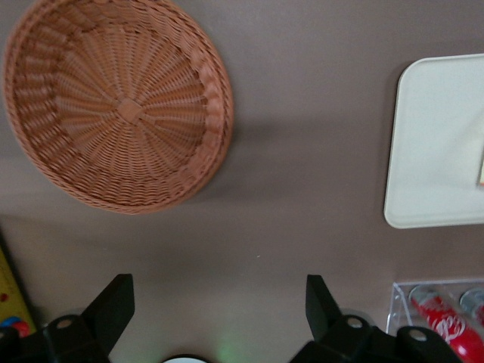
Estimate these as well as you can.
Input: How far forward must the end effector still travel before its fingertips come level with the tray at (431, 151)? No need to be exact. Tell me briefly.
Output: 30 cm.
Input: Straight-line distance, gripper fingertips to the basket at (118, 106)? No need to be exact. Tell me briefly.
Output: 35 cm away.
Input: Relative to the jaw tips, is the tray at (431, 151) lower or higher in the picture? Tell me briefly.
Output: In the picture, the tray at (431, 151) appears higher than the jaw tips.
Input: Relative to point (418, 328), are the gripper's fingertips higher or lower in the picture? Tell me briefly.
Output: The gripper's fingertips are higher in the picture.
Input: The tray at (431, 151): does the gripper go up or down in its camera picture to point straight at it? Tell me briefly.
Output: Up, in the camera frame.
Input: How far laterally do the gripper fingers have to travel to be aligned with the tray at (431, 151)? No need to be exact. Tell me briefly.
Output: From here, 31 cm right.
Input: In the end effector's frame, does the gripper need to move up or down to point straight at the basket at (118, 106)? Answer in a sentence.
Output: Move up.
